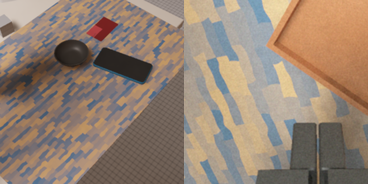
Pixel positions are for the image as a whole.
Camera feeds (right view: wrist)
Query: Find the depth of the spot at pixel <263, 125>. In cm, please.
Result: 22.8 centimeters.
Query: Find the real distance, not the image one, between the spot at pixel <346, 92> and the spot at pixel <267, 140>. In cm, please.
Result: 7.9 centimeters.
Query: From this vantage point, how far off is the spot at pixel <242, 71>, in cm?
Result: 21.4 centimeters.
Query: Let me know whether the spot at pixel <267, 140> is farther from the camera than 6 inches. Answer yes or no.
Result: Yes.
